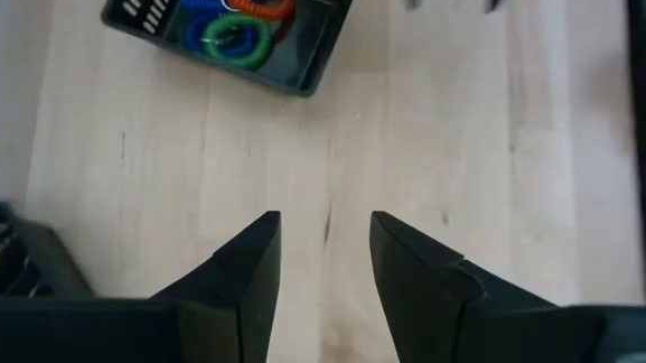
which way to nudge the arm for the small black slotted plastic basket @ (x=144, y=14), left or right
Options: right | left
left
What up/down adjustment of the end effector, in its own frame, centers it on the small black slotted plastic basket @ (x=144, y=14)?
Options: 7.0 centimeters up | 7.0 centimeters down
7.0 centimeters up
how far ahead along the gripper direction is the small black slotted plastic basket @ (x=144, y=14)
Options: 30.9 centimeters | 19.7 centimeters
19.7 centimeters
